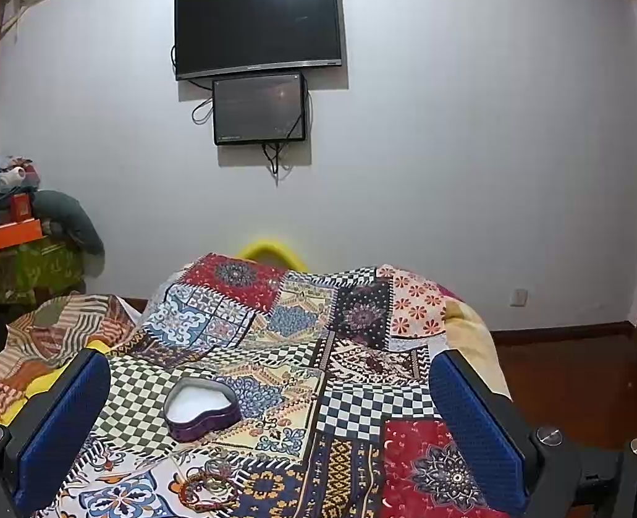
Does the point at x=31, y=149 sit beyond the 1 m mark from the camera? yes
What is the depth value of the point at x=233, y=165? 1.62 m
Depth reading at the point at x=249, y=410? 0.49 m
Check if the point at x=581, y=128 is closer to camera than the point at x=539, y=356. yes
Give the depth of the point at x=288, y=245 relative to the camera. 1.71 m
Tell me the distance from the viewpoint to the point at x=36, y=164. 1.67 m
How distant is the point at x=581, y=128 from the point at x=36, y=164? 2.85 m
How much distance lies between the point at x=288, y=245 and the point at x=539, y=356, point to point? 1.39 m
